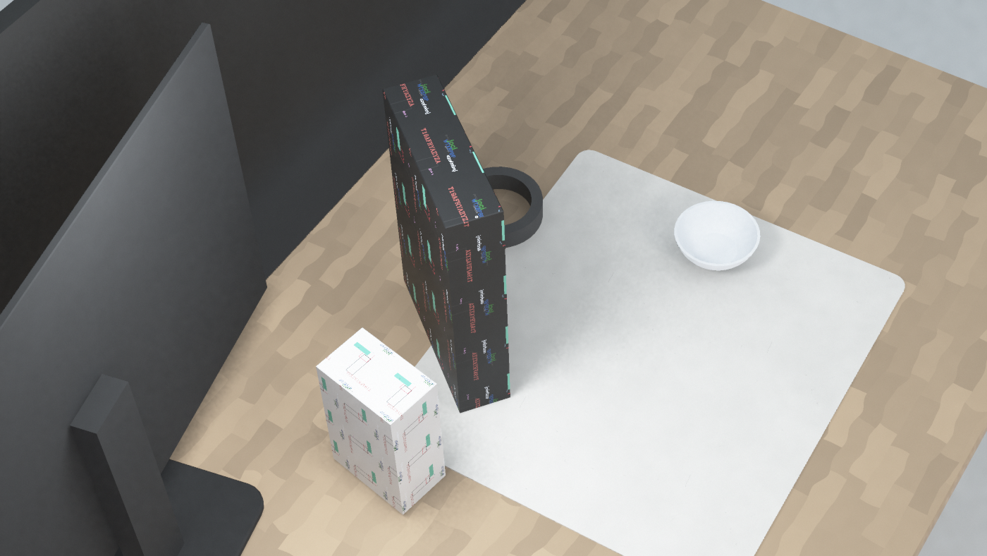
Quick one: depth of the bowl located at 717,235? Reply in plain English.
Close to 1.82 metres.

How far back from the lens is the spot at pixel 782,286? Reply in plain English.
Around 1.78 metres.

Please tell me the depth of the box located at 383,420 as seen from the camera. Reply in plain English.
Approximately 1.50 metres.

what is distance of the spot at pixel 218,113 to the camera
Reply in plain English.
Roughly 1.48 metres from the viewpoint.

